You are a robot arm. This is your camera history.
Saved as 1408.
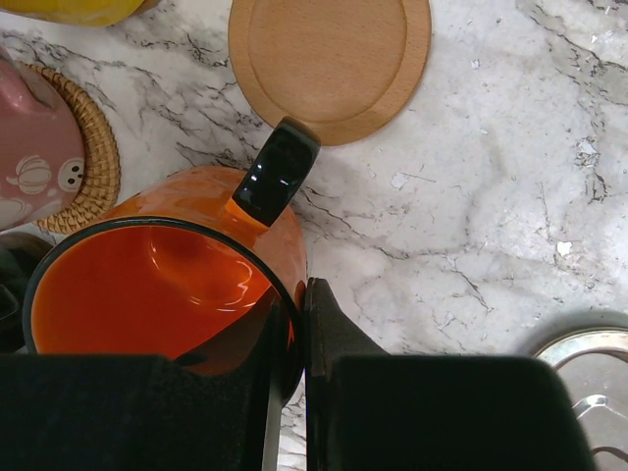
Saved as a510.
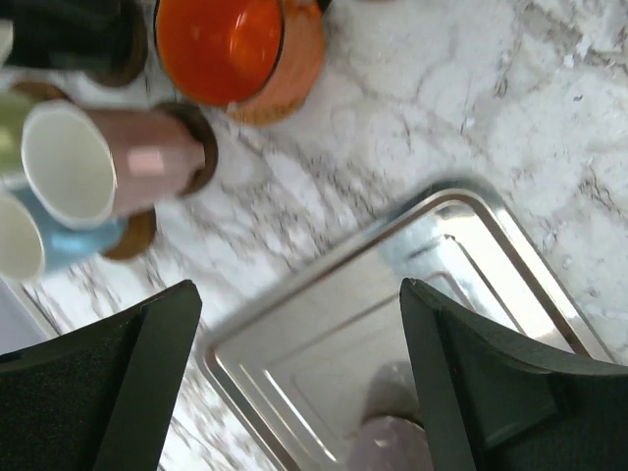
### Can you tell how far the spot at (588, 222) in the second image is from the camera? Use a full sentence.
Along the camera's viewing axis, the spot at (588, 222) in the second image is 26.8 centimeters out.

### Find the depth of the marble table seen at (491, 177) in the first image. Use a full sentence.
Seen from the camera, the marble table seen at (491, 177) in the first image lies at a depth of 17.5 centimeters.

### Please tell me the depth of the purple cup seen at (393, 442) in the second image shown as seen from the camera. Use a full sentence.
The purple cup seen at (393, 442) in the second image shown has a depth from the camera of 33.3 centimeters.

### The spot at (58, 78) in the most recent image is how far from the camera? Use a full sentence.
The range from the camera to the spot at (58, 78) in the most recent image is 38.7 centimeters.

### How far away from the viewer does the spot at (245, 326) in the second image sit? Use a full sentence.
Relative to the camera, the spot at (245, 326) in the second image sits at a depth of 39.5 centimeters.

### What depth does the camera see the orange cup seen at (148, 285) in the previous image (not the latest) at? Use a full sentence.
The estimated depth of the orange cup seen at (148, 285) in the previous image (not the latest) from the camera is 17.1 centimeters.

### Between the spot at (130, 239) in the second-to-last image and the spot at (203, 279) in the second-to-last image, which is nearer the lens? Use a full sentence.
The spot at (203, 279) in the second-to-last image and the spot at (130, 239) in the second-to-last image differ in depth, and the closer of them is the spot at (130, 239) in the second-to-last image.

